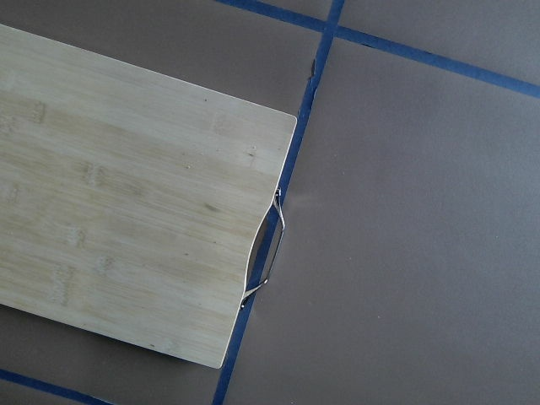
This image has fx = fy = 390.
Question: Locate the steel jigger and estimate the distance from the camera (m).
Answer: not in view

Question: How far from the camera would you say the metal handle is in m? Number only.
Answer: 0.369

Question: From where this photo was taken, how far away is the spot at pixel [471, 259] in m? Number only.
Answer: 0.370

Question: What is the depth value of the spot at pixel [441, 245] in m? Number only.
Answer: 0.369

